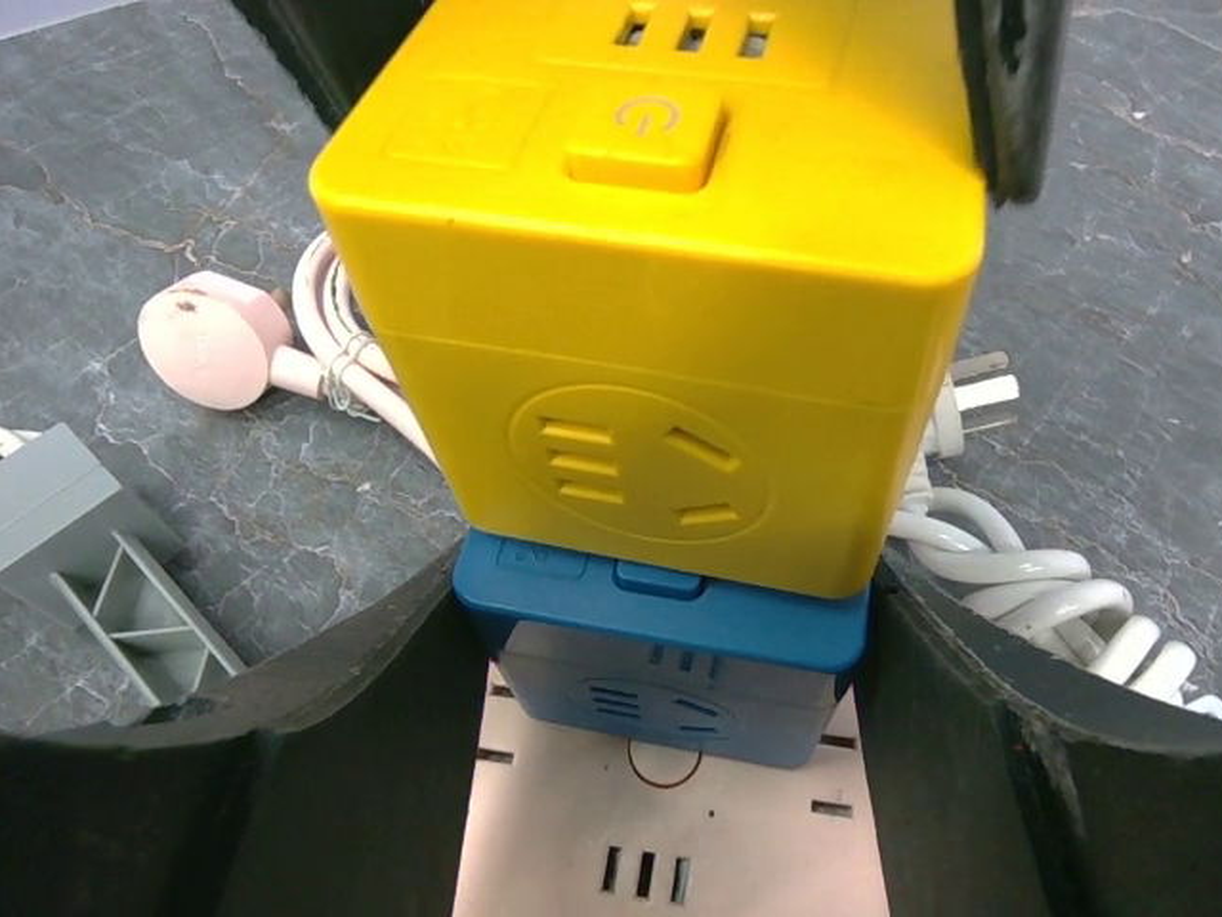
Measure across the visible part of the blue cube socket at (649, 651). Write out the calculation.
Physical span: about 5.3 cm
Opposite edges: (478, 626), (848, 682)
Apparent span = sqrt((848 - 478)^2 + (682 - 626)^2) = 374 px
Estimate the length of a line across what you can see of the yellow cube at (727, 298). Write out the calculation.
Physical span: about 5.5 cm
Opposite edges: (359, 298), (967, 298)
Apparent span = 967 - 359 = 608 px
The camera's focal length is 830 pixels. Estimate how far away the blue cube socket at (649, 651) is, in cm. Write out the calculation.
Depth = focal length * physical span / apparent span = 830 * 5.3 / 374 = 11.8 cm
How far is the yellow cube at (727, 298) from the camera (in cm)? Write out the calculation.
Depth = focal length * physical span / apparent span = 830 * 5.5 / 608 = 7.5 cm
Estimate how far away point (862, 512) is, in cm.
9.1
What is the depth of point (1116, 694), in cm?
8.1
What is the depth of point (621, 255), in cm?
6.8
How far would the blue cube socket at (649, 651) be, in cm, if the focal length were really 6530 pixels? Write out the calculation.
Depth = focal length * physical span / apparent span = 6530 * 5.3 / 374 = 92.5 cm
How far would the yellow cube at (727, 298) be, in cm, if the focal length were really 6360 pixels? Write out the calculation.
Depth = focal length * physical span / apparent span = 6360 * 5.5 / 608 = 57.5 cm
